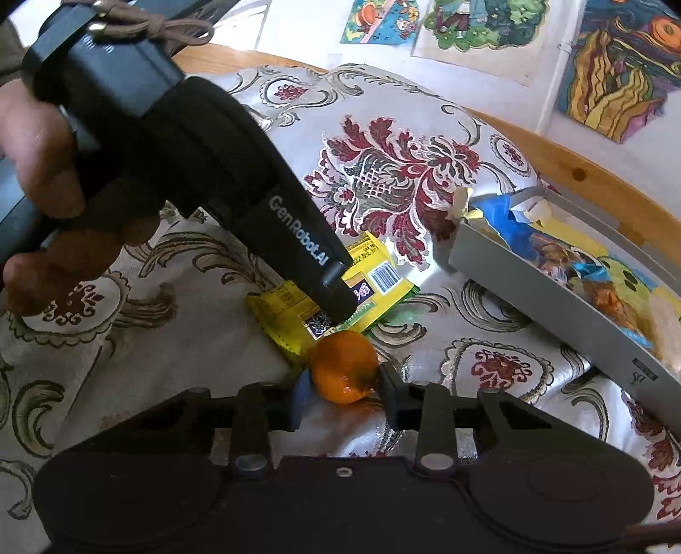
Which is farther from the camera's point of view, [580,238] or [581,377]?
[580,238]

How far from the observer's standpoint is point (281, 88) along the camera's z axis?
31.7 centimetres

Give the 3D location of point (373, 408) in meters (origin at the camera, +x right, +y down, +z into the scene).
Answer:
(0.015, 0.057, 0.151)

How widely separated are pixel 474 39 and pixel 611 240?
434 millimetres

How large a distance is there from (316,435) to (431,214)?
0.191 meters

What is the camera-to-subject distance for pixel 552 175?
1.169 feet

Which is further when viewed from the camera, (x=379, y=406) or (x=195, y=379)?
(x=379, y=406)

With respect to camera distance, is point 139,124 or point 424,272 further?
point 424,272

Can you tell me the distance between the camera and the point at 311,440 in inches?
5.46

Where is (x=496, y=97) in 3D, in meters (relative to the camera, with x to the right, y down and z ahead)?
(0.266, -0.341, 0.432)

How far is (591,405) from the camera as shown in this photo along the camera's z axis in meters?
0.140

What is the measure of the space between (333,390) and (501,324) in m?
0.142

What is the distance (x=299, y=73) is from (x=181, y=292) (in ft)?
1.164

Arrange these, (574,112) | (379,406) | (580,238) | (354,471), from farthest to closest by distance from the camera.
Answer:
(574,112), (580,238), (379,406), (354,471)

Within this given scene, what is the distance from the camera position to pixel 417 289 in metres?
0.228

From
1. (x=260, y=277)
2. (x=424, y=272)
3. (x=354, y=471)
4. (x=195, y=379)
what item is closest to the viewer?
(x=354, y=471)

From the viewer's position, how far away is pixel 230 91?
0.285 meters

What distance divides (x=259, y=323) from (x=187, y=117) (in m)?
0.119

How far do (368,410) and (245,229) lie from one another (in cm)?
11.1

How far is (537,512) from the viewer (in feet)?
0.113

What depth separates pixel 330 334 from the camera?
160 mm

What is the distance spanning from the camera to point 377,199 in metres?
0.248

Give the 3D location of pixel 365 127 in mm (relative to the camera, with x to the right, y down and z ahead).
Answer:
(21, -162, 281)
